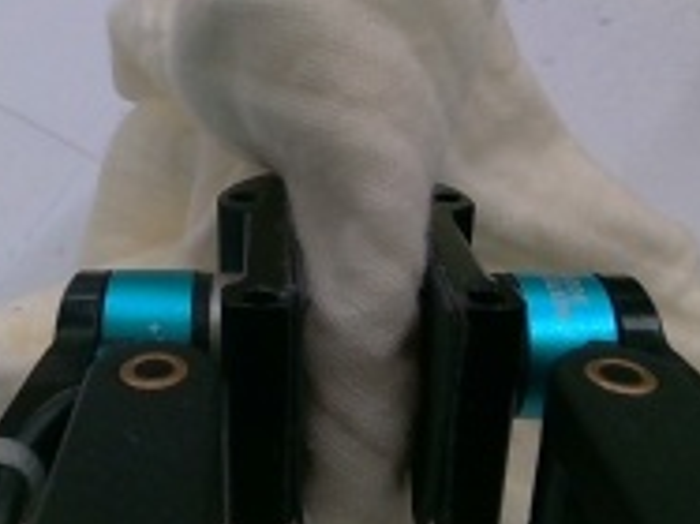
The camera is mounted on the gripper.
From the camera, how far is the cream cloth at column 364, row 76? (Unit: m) approx. 0.103m
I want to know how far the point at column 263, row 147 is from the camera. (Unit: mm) approx. 109mm
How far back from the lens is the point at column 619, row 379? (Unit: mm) approx. 77mm
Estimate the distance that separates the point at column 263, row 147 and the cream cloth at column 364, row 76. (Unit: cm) approx. 1.7cm
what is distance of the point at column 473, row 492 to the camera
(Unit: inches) approx. 3.3in
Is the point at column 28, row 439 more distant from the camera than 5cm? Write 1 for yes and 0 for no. 1
